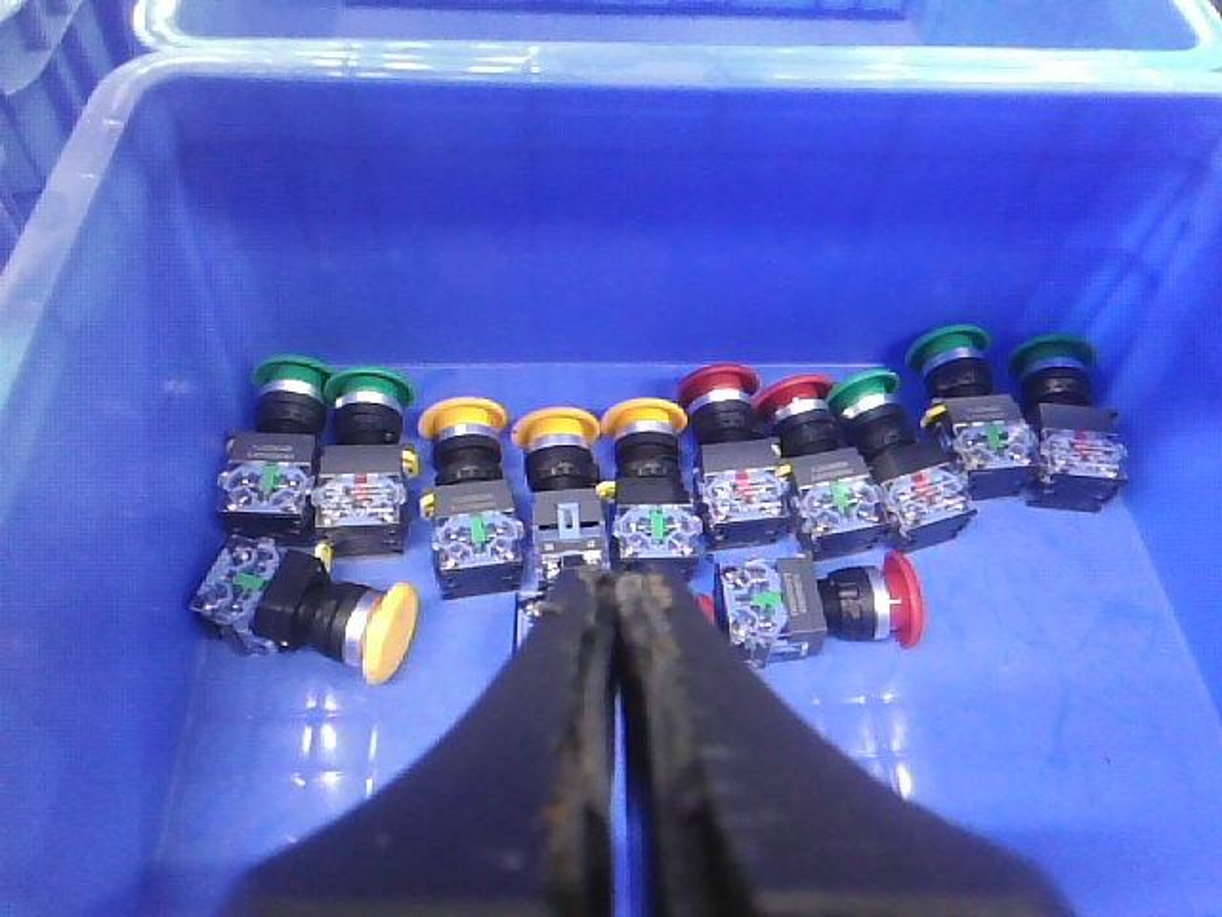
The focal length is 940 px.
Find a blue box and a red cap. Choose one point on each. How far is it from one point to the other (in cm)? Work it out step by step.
Blue box: at (579, 230), depth ≈ 38.2 cm
Red cap: at (902, 581), depth ≈ 36.8 cm
Offset in the image plane ≈ 18.8 cm
Depth offset = 38.2 - 36.8 = 1.4 cm
Total distance = √(offset in the image plane² + depth offset²) = √(18.8² + 1.4²) = 18.9 cm
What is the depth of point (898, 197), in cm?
37.9
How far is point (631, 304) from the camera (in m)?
0.419
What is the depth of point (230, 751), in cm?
33.9
